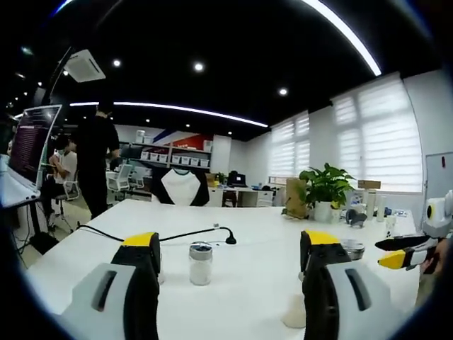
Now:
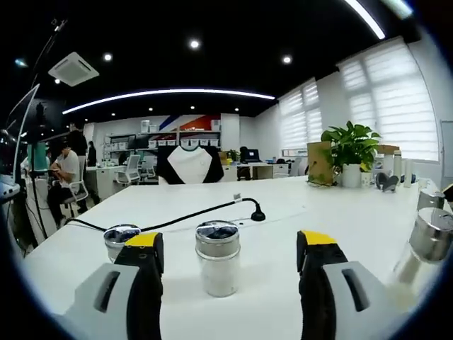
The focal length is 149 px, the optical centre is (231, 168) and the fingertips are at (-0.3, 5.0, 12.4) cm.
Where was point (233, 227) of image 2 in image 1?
[209, 246]
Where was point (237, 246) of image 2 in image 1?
[210, 256]
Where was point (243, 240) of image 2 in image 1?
[216, 256]
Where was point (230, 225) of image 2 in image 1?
[208, 245]
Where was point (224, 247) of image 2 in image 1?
[204, 255]
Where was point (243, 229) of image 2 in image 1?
[218, 248]
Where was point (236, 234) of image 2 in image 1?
[210, 250]
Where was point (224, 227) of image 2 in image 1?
[205, 245]
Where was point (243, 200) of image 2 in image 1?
[221, 228]
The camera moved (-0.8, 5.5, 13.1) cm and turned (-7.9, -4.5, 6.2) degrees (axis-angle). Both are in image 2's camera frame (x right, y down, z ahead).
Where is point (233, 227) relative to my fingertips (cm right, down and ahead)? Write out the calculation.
In image 1: (209, 246)
Lens distortion: too large to triangulate
Depth: about 13.8 cm
Right of the camera: about 0.2 cm
Down from the camera: about 5.8 cm
Offset = (right, down, depth) - fingertips = (0.2, 5.8, 13.8) - (-0.3, 5.0, 12.4) = (0.5, 0.8, 1.4) cm
Between the fingers? maybe
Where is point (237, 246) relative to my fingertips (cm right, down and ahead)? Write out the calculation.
In image 1: (210, 256)
Lens distortion: too large to triangulate
Depth: about 13.1 cm
Right of the camera: about 0.6 cm
Down from the camera: about 7.6 cm
Offset = (right, down, depth) - fingertips = (0.6, 7.6, 13.1) - (-0.3, 5.0, 12.4) = (0.9, 2.6, 0.7) cm
Between the fingers? no
